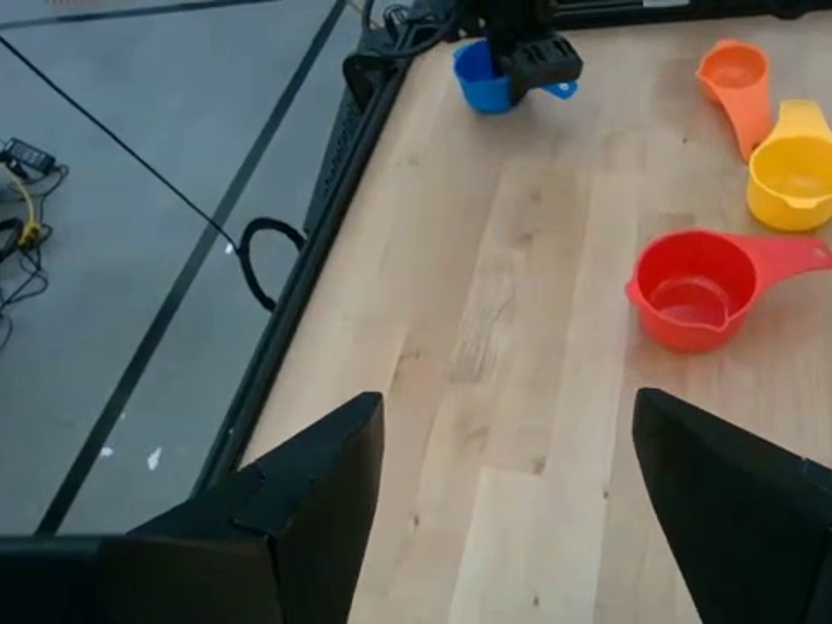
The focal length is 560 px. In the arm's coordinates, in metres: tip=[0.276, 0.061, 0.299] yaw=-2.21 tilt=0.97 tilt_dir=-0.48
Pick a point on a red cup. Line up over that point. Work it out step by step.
Red cup: at (708, 271)
Going straight down, the gripper lands at: (594, 611)
Error right in the image ≈ 0.119 m
Error up in the image ≈ 0.233 m
Image right, in the arm's axes = (cos(yaw), sin(yaw)) = (cos(-2.21), sin(-2.21)) = (-0.597, -0.803)
Image up, in the arm's axes = (-sin(yaw), cos(yaw)) = (0.803, -0.597)
Move = error right · image right + error up · image up = 0.119 · (-0.597, -0.803) + 0.233 · (0.803, -0.597) = (0.116, -0.235) m
Target = tip + move = (0.276, 0.061) + (0.116, -0.235) = (0.392, -0.174) m
Distance to move = √(0.116² + (-0.235)²) = 0.262 m
Lined up before the move (within 0.02 m)? 0.262 ≥ 0.02, so no
